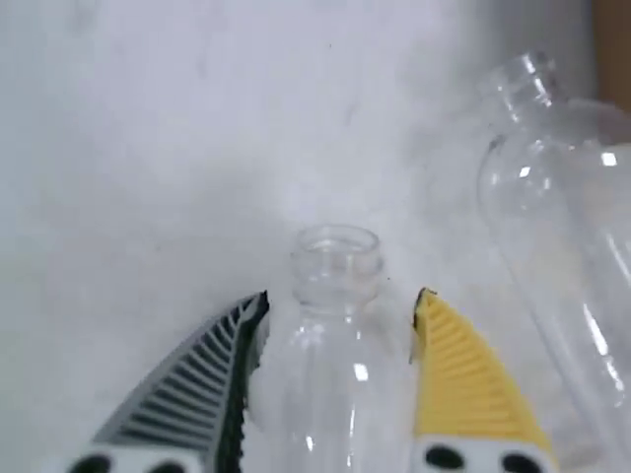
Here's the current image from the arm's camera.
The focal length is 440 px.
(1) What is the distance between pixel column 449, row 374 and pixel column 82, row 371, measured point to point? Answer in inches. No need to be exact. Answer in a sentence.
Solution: It comes to 5 inches.
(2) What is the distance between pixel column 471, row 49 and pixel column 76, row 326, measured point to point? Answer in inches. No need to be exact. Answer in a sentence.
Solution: It comes to 6 inches.
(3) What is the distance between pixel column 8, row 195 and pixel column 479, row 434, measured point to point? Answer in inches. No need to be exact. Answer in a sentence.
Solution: It comes to 6 inches.
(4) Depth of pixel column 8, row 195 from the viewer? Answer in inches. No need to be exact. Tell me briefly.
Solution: Depth: 6 inches.
